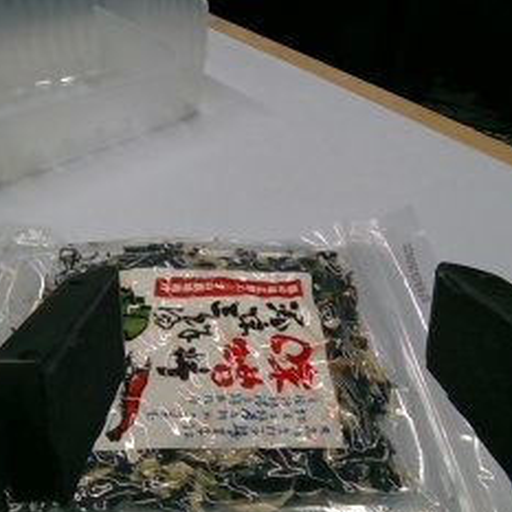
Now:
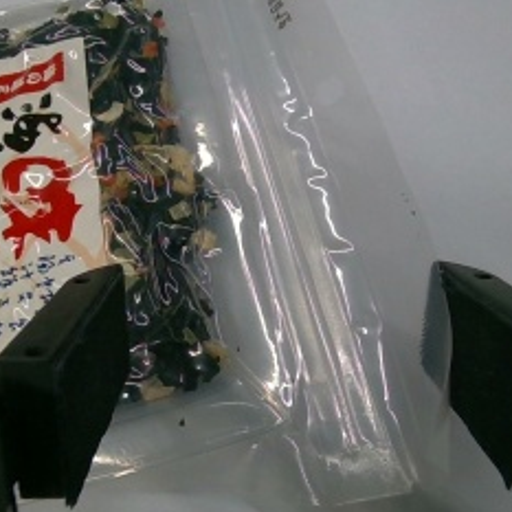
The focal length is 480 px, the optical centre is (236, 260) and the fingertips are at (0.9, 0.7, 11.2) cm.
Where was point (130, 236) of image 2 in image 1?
[348, 396]
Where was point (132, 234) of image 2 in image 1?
[349, 395]
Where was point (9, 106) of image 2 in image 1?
[271, 302]
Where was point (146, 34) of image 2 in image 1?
[345, 282]
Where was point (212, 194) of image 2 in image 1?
[394, 384]
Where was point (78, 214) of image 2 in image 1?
[315, 376]
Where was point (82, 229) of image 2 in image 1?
[318, 385]
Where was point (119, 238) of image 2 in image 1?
[342, 396]
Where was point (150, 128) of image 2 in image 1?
[353, 337]
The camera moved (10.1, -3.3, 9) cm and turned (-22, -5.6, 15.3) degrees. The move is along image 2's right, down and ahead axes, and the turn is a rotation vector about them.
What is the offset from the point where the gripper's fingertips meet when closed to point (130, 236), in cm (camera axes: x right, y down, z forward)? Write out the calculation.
Match in image 1: (348, 396)
Lens distortion: small
Corrected for the turn = (348, 396) rotated by (22, 5.6, -15.3) degrees = (404, 170)
Disparity in x = 404 - 130 = 274 px
Pixels from centre = 404 - 236 = 168 px
Depth = (focal length * move right - pixels from centre * move ahead) / disparity = (480 * 10.1 - 168 * 9) / 274 = (4848 - 1512) / 274 = 3336 / 274 = 12.2 cm
Right of the camera = (x - centre x) * depth / focal length = (130 - 236) * 12.2 / 480 = -2.7 cm
Down from the camera = (y - centre y) * depth / focal length = (236 - 260) * 12.2 / 480 = -0.6 cm
From the fingertips = (right, down, depth) - fingertips = (-2.7, -0.6, 12.2) - (0.9, 0.7, 11.2) = (-3.6, -1.3, 1.0) cm
If I closed now, would that point be between the fingertips? maybe
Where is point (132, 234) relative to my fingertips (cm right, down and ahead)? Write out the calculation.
Match in image 1: (349, 395)
Lens distortion: small
Corrected for the turn = (349, 395) rotated by (22, 5.6, -15.3) degrees = (405, 169)
Disparity in x = 405 - 132 = 273 px
Pixels from centre = 405 - 236 = 169 px
Depth = (focal length * move right - pixels from centre * move ahead) / disparity = (480 * 10.1 - 169 * 9) / 273 = (4848 - 1521) / 273 = 3327 / 273 = 12.2 cm
Right of the camera = (x - centre x) * depth / focal length = (132 - 236) * 12.2 / 480 = -2.6 cm
Down from the camera = (y - centre y) * depth / focal length = (234 - 260) * 12.2 / 480 = -0.7 cm
From the fingertips = (right, down, depth) - fingertips = (-2.6, -0.7, 12.2) - (0.9, 0.7, 11.2) = (-3.5, -1.4, 1.0) cm
If I closed now, would that point be between the fingertips? maybe
